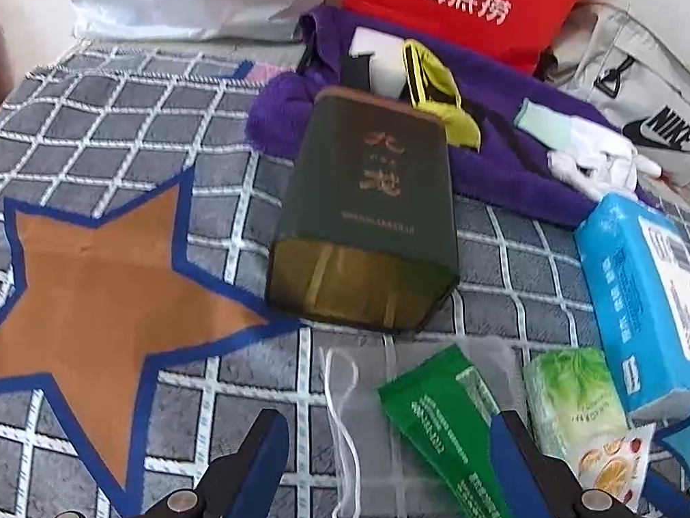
(1) Planning a pinch grasp: is the dark green tin narrower than the 10 cm finger gap?
Solution: Yep
(2) Compute the depth of the dark green tin in camera coordinates.
Solution: 17.0 cm
(3) Looking at this photo, what's the depth of the orange star?
Solution: 17.2 cm
